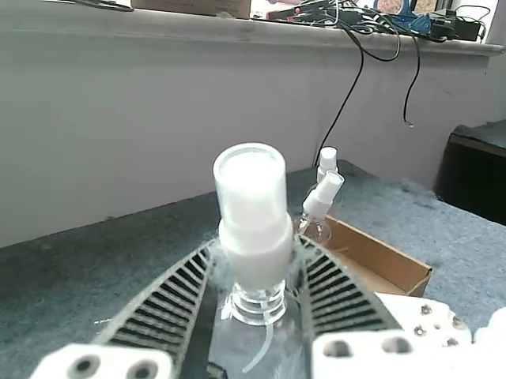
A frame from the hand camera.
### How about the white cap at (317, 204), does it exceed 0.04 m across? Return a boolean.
false

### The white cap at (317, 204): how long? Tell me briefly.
Maybe 0.058 m.

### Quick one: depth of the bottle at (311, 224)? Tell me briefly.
0.422 m, roughly.

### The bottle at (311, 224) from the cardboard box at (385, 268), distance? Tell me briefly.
Straight line: 0.125 m.

